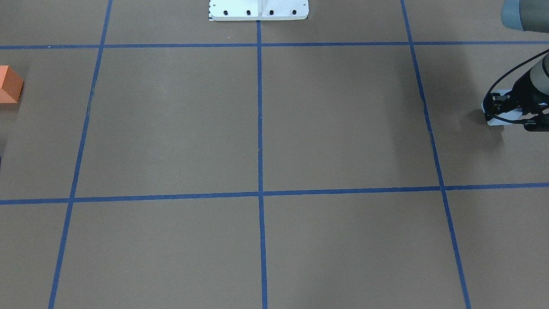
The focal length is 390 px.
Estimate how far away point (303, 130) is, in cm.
90.4
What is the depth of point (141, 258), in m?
0.768
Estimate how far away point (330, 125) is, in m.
0.913
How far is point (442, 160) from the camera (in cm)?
88.7
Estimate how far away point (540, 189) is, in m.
0.876
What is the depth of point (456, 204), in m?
0.845
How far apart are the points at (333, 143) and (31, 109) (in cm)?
69.9
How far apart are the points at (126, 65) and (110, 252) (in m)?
0.452
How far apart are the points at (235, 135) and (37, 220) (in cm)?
44.1
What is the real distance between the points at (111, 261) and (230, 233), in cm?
23.7
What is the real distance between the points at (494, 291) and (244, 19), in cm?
85.7
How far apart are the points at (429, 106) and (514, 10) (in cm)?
27.0
